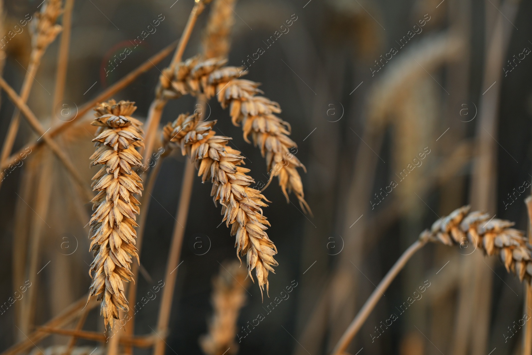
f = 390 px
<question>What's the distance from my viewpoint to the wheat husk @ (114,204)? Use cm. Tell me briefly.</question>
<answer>The camera is 14.6 cm from the wheat husk @ (114,204).</answer>
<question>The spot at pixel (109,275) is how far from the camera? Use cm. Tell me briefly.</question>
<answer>It's roughly 13.8 cm from the lens.</answer>
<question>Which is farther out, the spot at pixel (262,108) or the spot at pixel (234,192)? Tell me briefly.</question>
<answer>The spot at pixel (262,108) is more distant.</answer>
